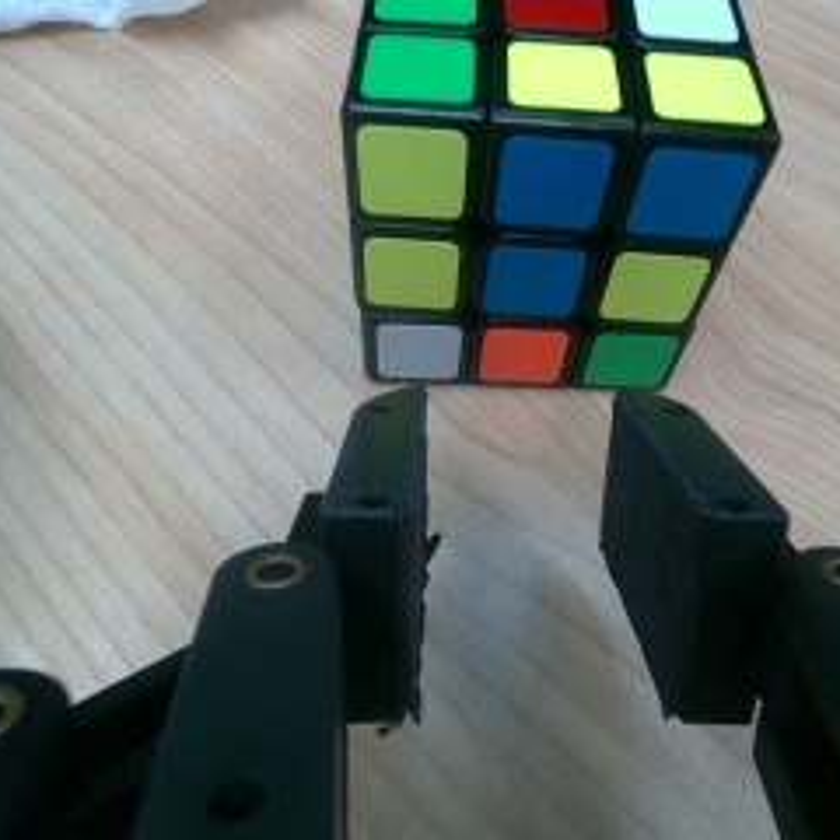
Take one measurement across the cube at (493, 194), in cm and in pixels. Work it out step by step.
Real size ~ 4.8 cm
Edges: (348, 194), (754, 194)
Apparent size = 754 - 348 = 406 px
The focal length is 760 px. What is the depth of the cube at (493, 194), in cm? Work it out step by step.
Depth = focal length * real size / apparent size = 760 * 4.8 / 406 = 9.0 cm
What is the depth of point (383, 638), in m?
0.074
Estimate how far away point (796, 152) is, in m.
0.184
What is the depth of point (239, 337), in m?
0.145
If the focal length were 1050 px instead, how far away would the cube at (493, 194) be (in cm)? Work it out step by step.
Depth = focal length * real size / apparent size = 1050 * 4.8 / 406 = 12.4 cm
